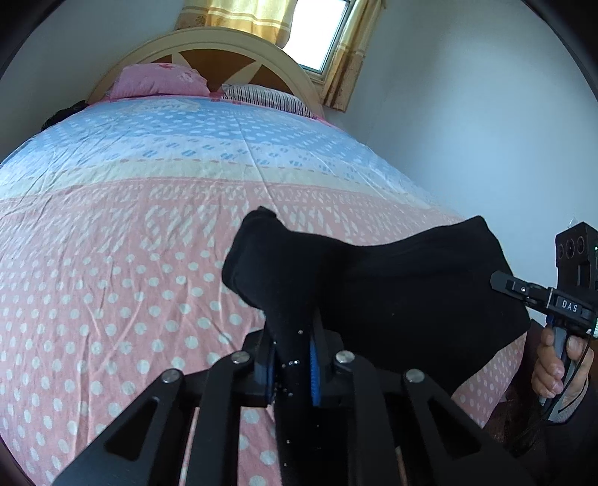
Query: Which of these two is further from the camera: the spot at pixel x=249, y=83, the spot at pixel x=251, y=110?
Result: spot at pixel x=249, y=83
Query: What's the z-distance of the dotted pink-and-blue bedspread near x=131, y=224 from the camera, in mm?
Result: 200
